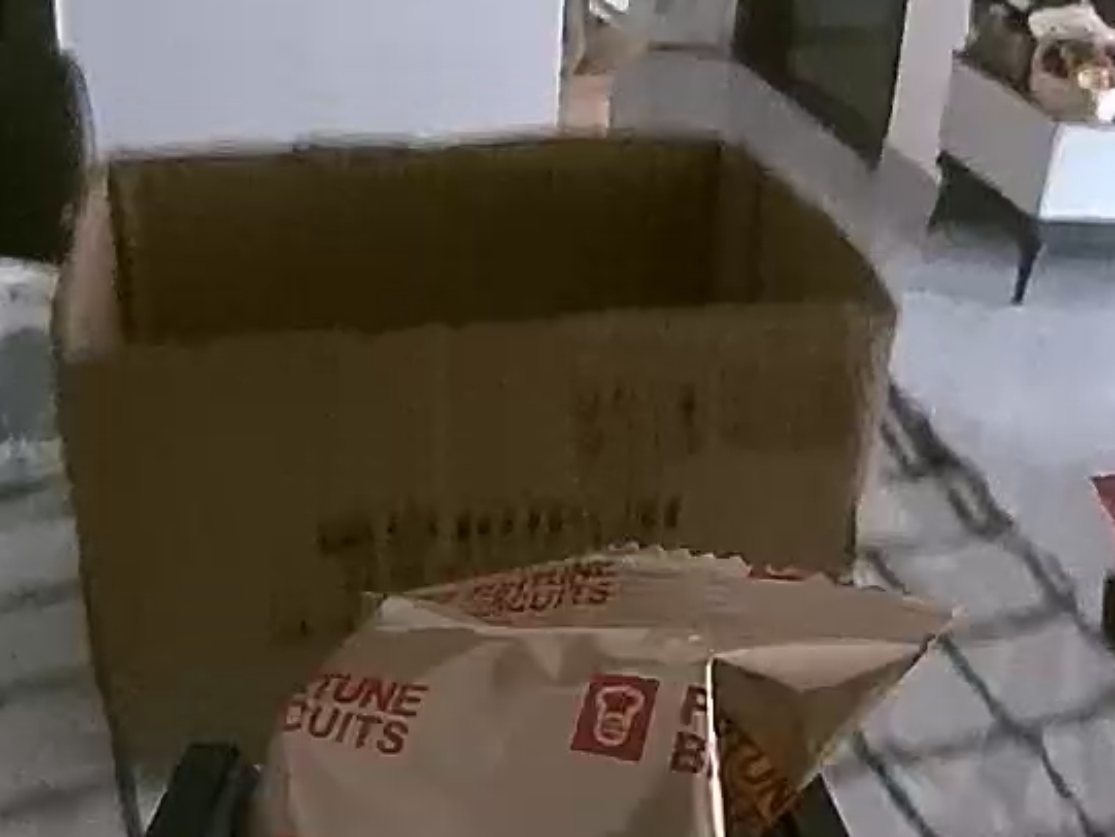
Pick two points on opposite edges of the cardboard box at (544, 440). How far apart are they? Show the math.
True size ≈ 22.1 cm
Edges: (68, 466), (874, 423)
Apparent size = √((874 − 68)² + (466 − 423)²) = 807 px
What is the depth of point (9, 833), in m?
0.358
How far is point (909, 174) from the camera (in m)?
2.683
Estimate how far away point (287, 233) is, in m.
0.438
